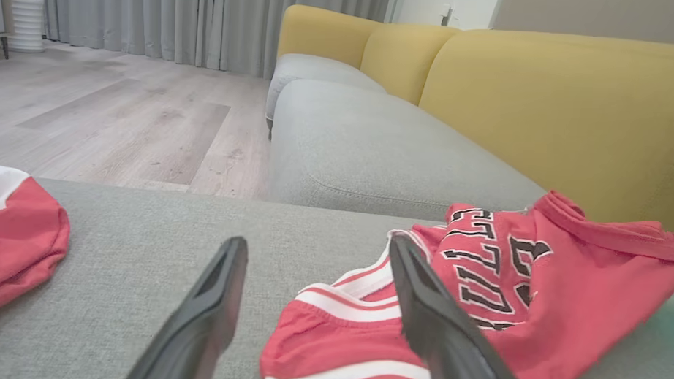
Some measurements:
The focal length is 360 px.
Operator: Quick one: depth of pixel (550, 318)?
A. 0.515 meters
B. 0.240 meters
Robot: B
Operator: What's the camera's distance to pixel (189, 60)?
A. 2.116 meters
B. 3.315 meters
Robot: B
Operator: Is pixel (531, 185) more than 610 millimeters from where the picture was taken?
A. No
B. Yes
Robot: B
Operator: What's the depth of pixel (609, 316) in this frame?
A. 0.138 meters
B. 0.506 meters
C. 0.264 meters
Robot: C
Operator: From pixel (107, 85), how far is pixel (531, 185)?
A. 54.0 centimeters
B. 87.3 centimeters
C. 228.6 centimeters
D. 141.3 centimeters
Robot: C
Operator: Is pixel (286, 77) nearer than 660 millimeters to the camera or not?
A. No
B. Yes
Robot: A
